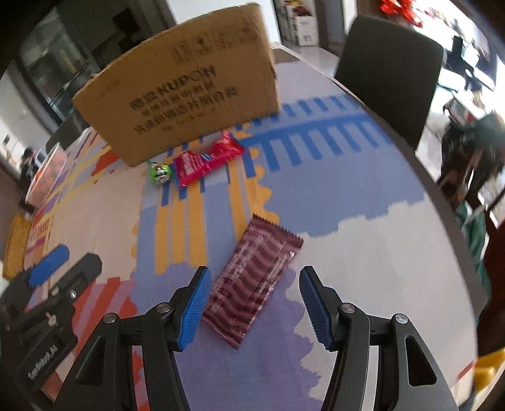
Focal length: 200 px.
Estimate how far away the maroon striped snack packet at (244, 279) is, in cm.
14.7
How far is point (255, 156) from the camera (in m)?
0.199
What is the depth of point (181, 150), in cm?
23.4
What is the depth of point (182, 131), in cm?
21.8
